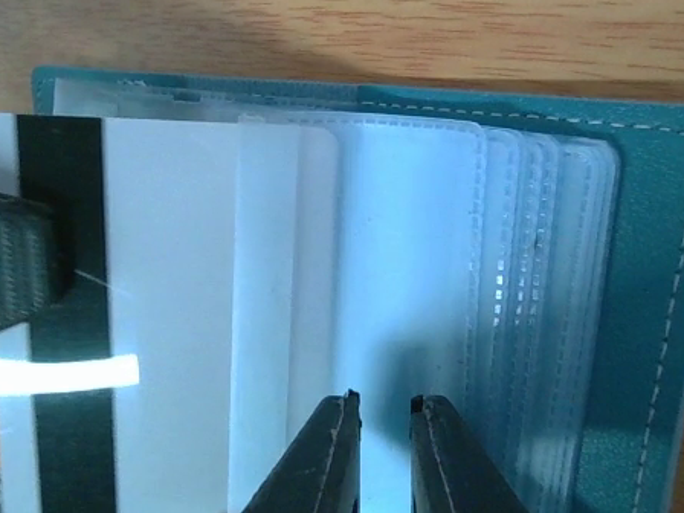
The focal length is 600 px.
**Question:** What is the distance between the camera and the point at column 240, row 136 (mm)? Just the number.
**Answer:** 96

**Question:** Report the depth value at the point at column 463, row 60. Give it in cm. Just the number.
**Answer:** 9.3

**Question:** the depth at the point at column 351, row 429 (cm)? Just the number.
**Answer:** 8.5

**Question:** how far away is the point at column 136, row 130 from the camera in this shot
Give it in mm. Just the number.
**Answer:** 95

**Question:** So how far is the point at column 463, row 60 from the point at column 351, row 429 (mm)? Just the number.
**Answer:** 58

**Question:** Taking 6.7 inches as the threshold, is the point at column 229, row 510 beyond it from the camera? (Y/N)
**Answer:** N.

